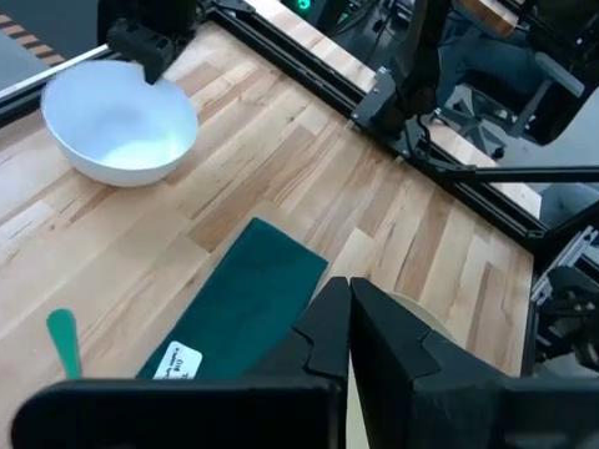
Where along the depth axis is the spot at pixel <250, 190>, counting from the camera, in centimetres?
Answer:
56.2 cm
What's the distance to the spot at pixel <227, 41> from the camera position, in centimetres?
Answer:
71.4 cm
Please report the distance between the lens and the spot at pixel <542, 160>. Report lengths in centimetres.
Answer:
257.7 cm
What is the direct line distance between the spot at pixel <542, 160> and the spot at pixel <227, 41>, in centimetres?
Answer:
254.0 cm
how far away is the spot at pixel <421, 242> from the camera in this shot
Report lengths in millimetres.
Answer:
635 mm
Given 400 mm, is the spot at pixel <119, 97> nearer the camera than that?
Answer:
no
